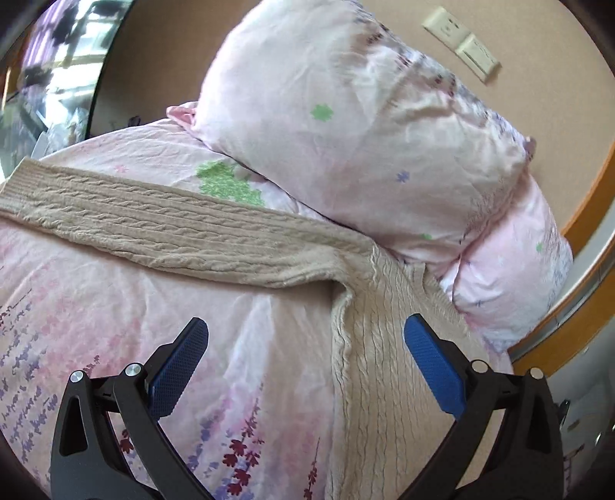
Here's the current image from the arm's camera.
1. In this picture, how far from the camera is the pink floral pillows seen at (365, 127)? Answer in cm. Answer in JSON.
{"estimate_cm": 25.4}
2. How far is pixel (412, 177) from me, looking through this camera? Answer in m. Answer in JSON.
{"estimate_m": 0.287}
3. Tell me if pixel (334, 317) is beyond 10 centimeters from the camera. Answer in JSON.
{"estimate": true}
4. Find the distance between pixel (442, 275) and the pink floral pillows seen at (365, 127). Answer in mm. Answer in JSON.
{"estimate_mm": 328}
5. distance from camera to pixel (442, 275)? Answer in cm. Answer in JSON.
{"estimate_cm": 42.0}
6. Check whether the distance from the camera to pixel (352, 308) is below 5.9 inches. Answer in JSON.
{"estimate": false}
